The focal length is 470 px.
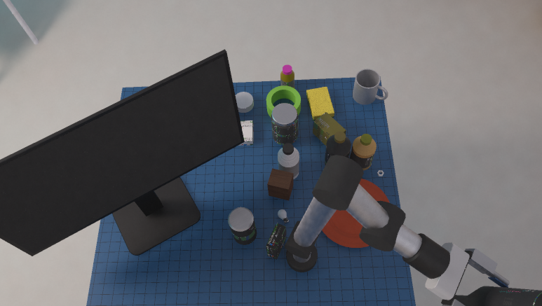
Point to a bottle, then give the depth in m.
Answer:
(289, 160), 1.288 m

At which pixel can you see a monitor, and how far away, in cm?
(113, 166), 105.5 cm

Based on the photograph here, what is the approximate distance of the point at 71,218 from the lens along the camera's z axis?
1.127 metres

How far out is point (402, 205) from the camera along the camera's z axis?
2075mm

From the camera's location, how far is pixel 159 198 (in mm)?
1365

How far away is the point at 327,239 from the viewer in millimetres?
1295

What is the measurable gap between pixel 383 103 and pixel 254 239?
591mm

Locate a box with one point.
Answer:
(326, 127)

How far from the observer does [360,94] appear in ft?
4.779

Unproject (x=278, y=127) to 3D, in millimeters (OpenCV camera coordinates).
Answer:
(20, -74, 1348)

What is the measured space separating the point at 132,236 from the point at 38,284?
37.42 inches

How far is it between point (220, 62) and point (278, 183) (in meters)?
0.437

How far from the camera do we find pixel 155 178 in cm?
119.0

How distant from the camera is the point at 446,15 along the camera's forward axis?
8.439 ft

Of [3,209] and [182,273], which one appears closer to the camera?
[3,209]

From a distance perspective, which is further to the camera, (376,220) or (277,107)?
(277,107)

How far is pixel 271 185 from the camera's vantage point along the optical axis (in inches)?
50.90

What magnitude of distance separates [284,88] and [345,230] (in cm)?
48.0

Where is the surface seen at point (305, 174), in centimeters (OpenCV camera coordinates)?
(10.1, 6.2, 139.1)

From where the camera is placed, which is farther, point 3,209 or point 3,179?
point 3,209
